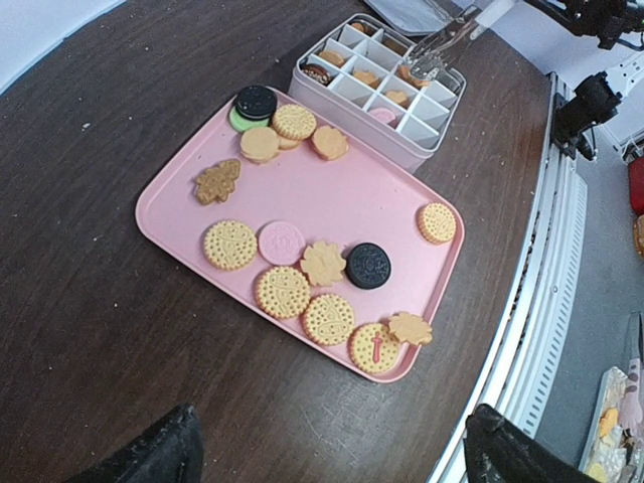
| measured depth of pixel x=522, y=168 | 46.9 cm |
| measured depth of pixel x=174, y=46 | 35.9 cm |
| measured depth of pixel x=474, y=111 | 47.5 cm |
